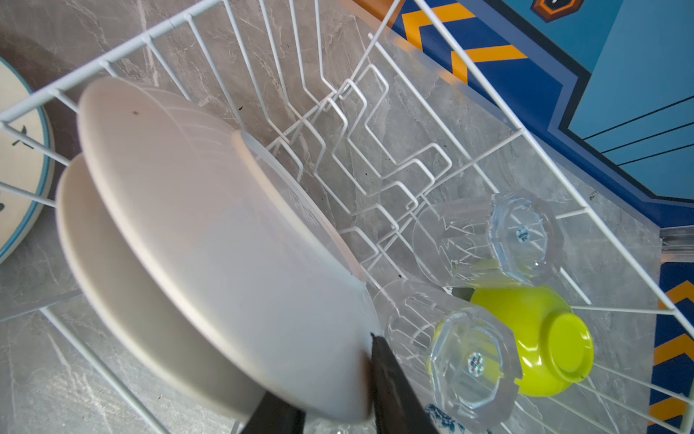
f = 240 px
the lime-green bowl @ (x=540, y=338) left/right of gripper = right
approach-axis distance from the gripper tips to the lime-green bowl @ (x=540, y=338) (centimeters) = 7.6
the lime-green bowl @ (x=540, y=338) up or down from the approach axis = down
